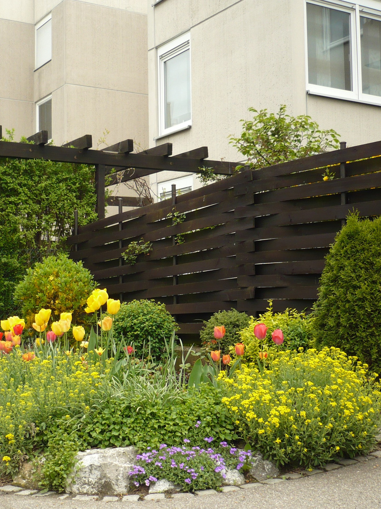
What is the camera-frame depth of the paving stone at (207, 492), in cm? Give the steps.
Edge pixels: (194, 494), (216, 491)
Actual span parallel to the image plane ~ 13.4 cm
Span in pixels = sqrt((216 - 194)**2 + (494 - 491)**2) = 22 px
Focal length ~ 610 px
Distance from the camera = focal length * actual span / span in pixels = 610 * 13.4 / 22 = 371.5 cm
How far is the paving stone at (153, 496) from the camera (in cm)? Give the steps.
Edge pixels: (143, 498), (165, 496)
Actual span parallel to the image plane ~ 12.6 cm
Span in pixels = sqrt((165 - 143)**2 + (498 - 496)**2) = 22 px
Distance from the camera = focal length * actual span / span in pixels = 610 * 12.6 / 22 = 349.4 cm
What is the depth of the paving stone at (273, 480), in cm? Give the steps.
Edge pixels: (261, 482), (285, 479)
Actual span parallel to the image plane ~ 14.7 cm
Span in pixels = sqrt((285 - 261)**2 + (482 - 479)**2) = 24 px
Distance from the camera = focal length * actual span / span in pixels = 610 * 14.7 / 24 = 373.6 cm
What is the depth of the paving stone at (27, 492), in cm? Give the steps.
Edge pixels: (16, 492), (37, 492)
Actual span parallel to the image plane ~ 13.0 cm
Span in pixels = 37 - 16 = 21 px
Distance from the camera = focal length * actual span / span in pixels = 610 * 13.0 / 21 = 377.6 cm
